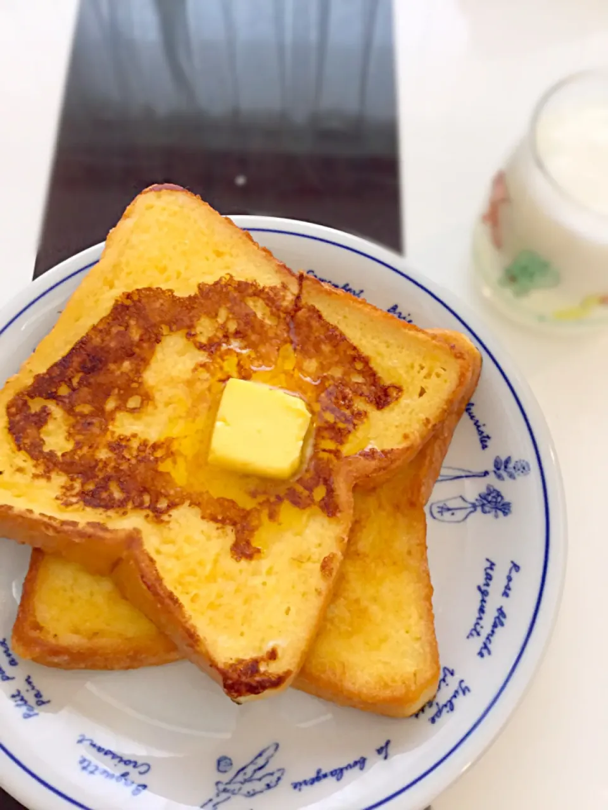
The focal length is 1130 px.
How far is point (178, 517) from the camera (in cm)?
33.0
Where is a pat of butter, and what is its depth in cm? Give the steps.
Location: (258, 430)
Endpoints: (221, 398), (299, 463)
Size in pixels = sqrt((299 - 221)**2 + (463 - 398)**2) = 102 px
Actual size ~ 2.9 cm
Depth = focal length * actual size / size in pixels = 1130 * 2.9 / 102 = 32.1 cm
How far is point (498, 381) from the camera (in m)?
0.348
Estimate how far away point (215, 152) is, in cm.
40.9
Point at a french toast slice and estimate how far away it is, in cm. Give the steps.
Location: (356, 618)
Endpoints: (15, 650), (427, 573)
Size in pixels = sqrt((427 - 15)**2 + (650 - 573)**2) = 419 px
Actual size ~ 12.2 cm
Depth = focal length * actual size / size in pixels = 1130 * 12.2 / 419 = 32.9 cm
